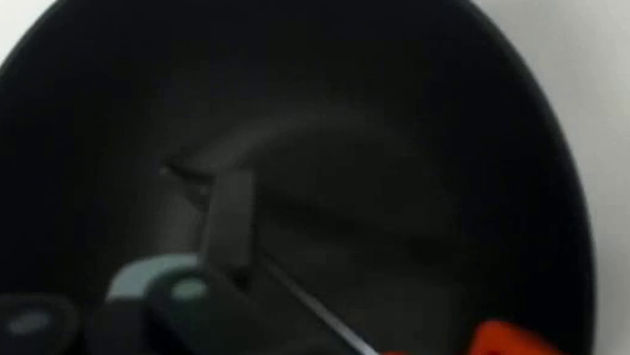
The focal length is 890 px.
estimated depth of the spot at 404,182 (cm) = 28.9
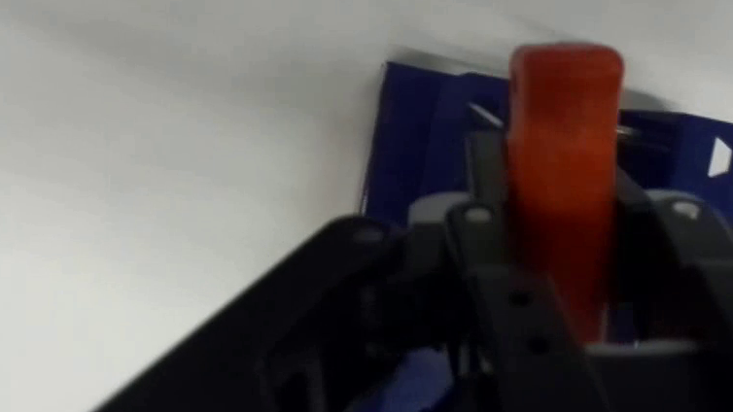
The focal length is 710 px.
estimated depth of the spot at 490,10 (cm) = 31.2
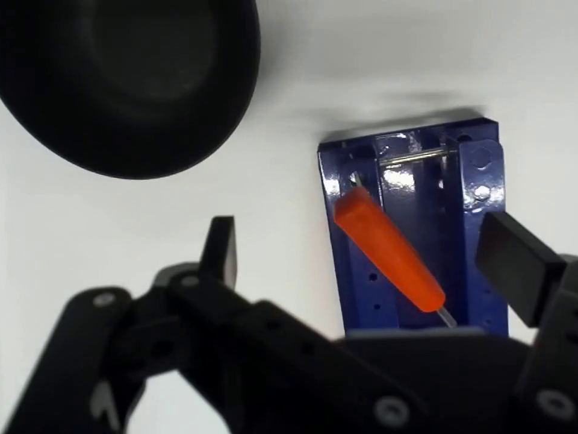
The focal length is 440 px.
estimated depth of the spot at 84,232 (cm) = 43.5
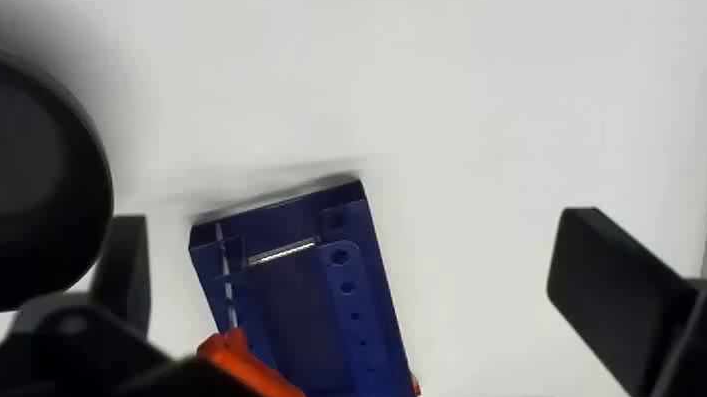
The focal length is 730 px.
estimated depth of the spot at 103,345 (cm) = 9.8
